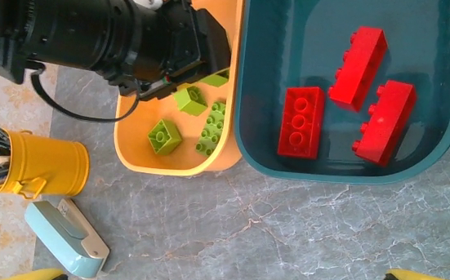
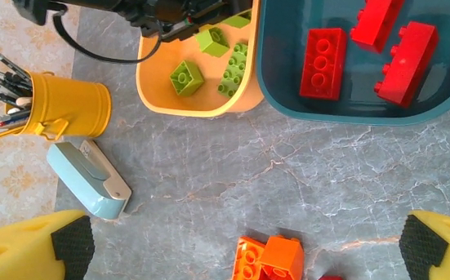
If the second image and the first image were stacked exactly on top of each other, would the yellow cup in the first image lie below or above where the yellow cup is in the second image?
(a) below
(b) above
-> a
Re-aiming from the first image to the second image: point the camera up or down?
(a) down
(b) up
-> a
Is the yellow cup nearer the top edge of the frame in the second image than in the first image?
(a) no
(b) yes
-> b
